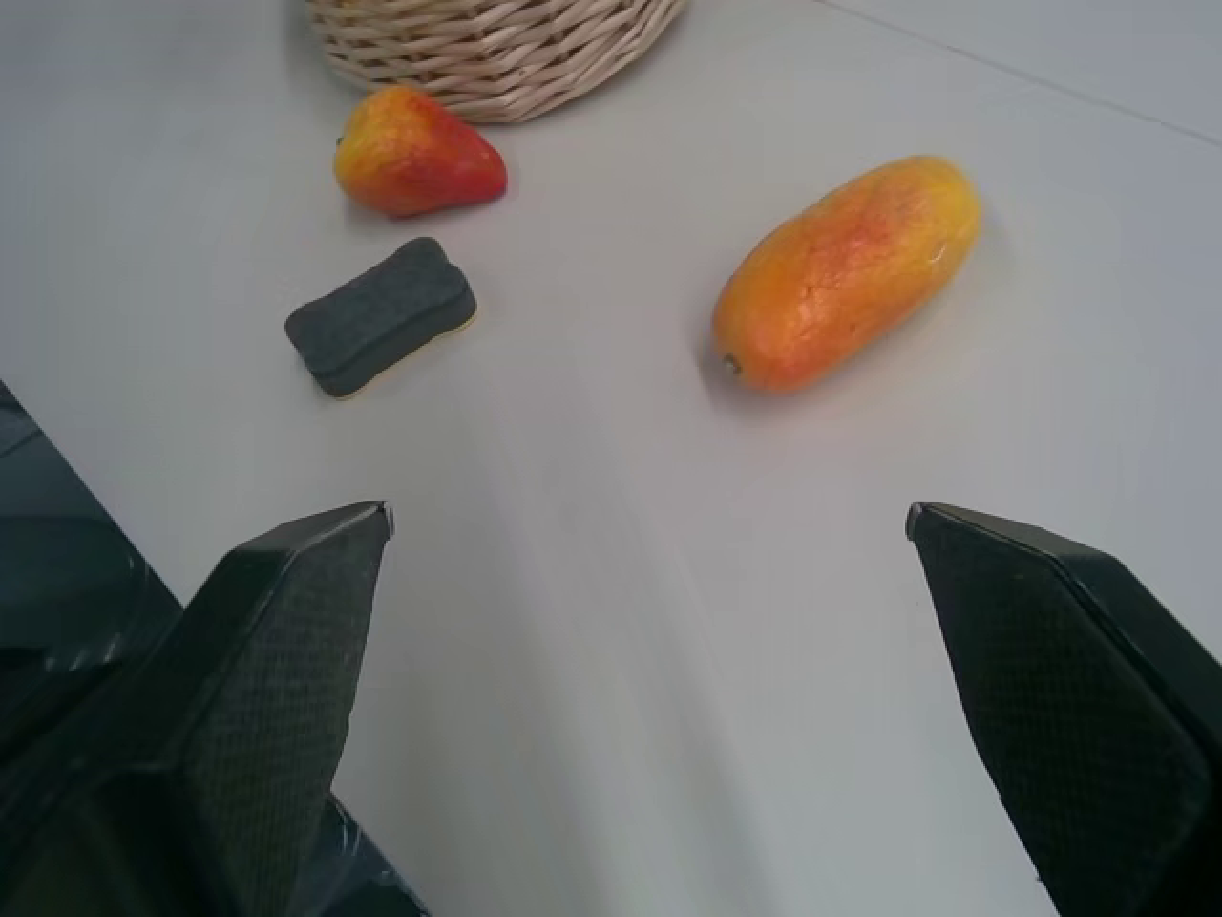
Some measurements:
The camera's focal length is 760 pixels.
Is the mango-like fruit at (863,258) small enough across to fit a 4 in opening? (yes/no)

Yes

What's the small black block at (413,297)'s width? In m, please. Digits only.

0.036

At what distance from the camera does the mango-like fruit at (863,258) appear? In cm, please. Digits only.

24.8

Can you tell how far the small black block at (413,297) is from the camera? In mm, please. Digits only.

297

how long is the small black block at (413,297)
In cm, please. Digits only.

7.0

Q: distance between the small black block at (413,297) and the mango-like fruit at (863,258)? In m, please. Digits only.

0.168

